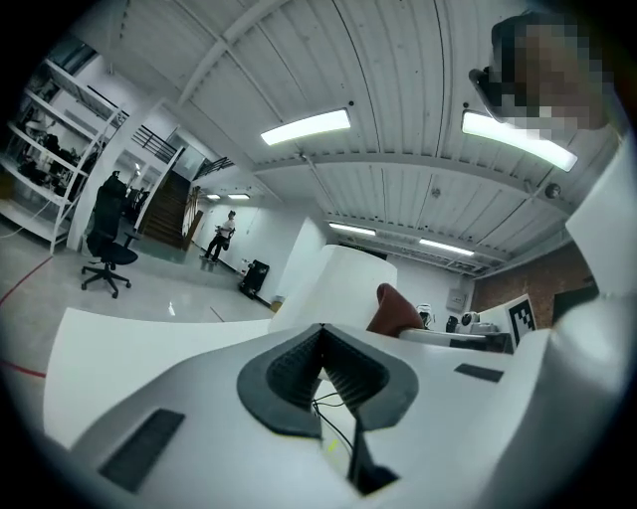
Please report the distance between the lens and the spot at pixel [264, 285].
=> Somewhere near 3.38 metres.
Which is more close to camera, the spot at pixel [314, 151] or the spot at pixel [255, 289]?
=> The spot at pixel [314, 151] sits closer.
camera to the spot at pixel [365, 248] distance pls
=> The camera is 4.82 metres from the spot at pixel [365, 248].
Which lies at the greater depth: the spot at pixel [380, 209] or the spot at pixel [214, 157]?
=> The spot at pixel [214, 157] is deeper.
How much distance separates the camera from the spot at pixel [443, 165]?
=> Roughly 1.33 metres from the viewpoint.
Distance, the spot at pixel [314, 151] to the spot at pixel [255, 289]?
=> They're about 3.13 metres apart.
